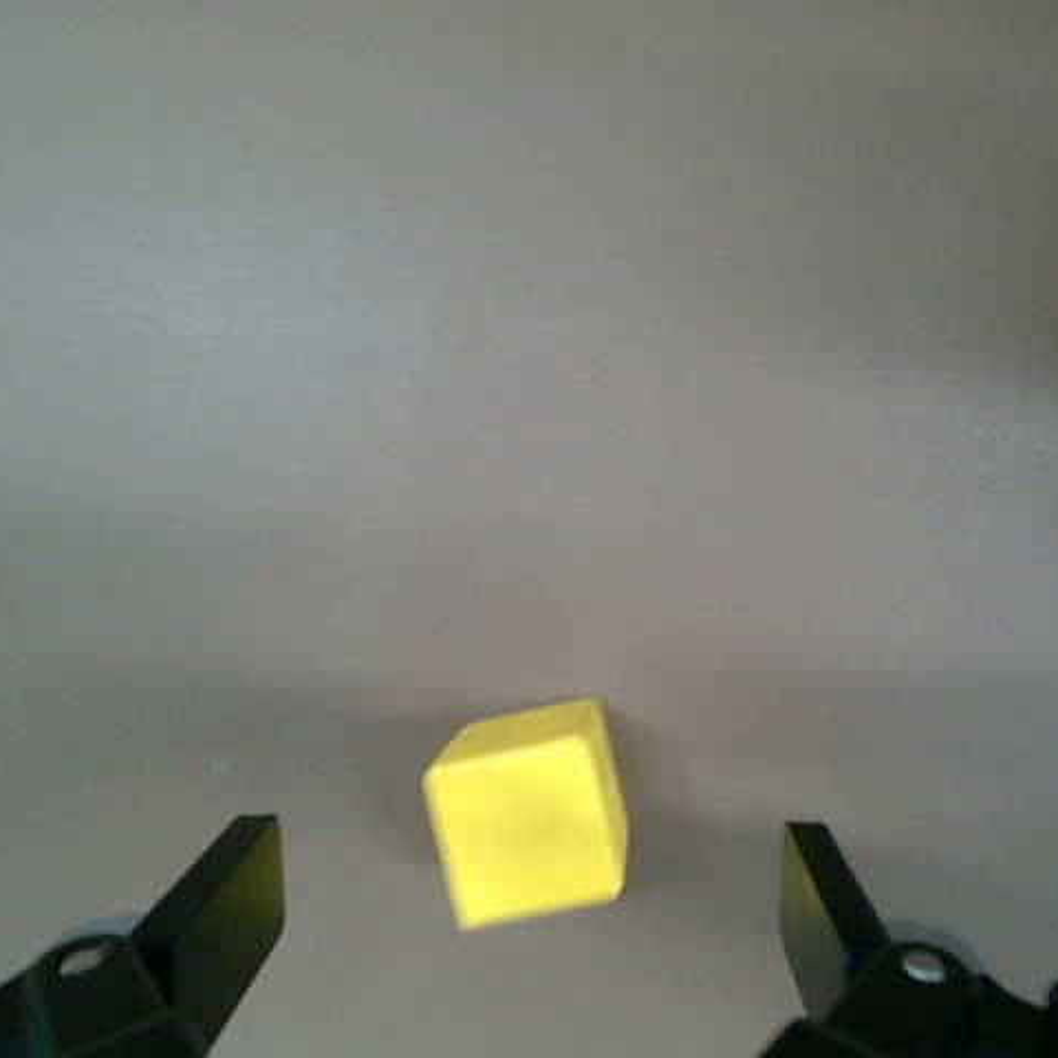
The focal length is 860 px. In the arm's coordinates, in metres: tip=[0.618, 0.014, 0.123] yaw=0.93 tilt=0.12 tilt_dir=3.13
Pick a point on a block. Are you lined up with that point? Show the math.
Block: at (525, 803)
Going straight down, the gripper lands at: (579, 728)
Error right in the image ≈ -0.015 m
Error up in the image ≈ -0.021 m
Image right, in the arm's axes = (cos(yaw), sin(yaw)) = (cos(0.93), sin(0.93)) = (0.598, 0.802)
Image up, in the arm's axes = (-sin(yaw), cos(yaw)) = (-0.802, 0.598)
Move = error right · image right + error up · image up = -0.015 · (0.598, 0.802) + (-0.021) · (-0.802, 0.598) = (0.008, -0.025) m
Goal = tip + move = (0.618, 0.014) + (0.008, -0.025) = (0.626, -0.011) m
Distance to move = √(0.008² + (-0.025)²) = 0.026 m
Lined up (within 0.02 m)? 0.026 ≥ 0.02, so no
